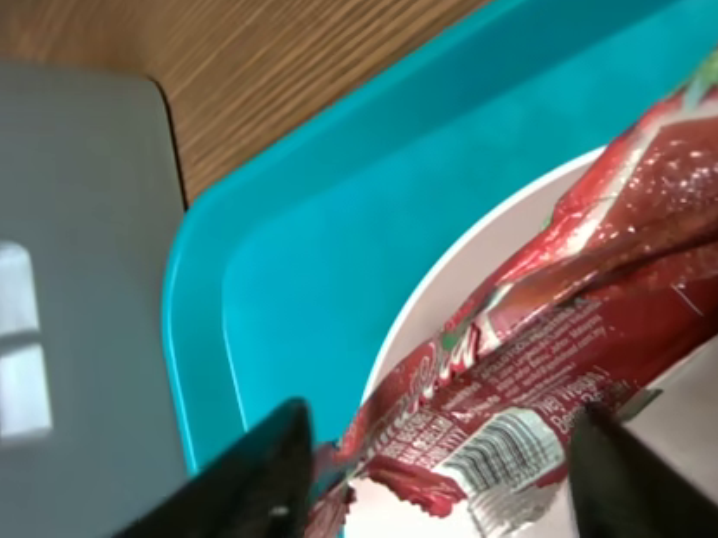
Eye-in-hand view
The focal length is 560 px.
Prompt: how far up or down should you move the gripper, in its own frame, to line up on the red snack wrapper seen at (668, 263)? Report lengths in millimeters. No need to be exact. Format: JSON Use signs: + is up.
Response: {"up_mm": 35}

Prompt: How far left or right of the fingertips is the red snack wrapper seen at (668, 263)? Report lengths in millimeters. No need to be exact. Format: JSON Positive means right.
Response: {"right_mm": 31}

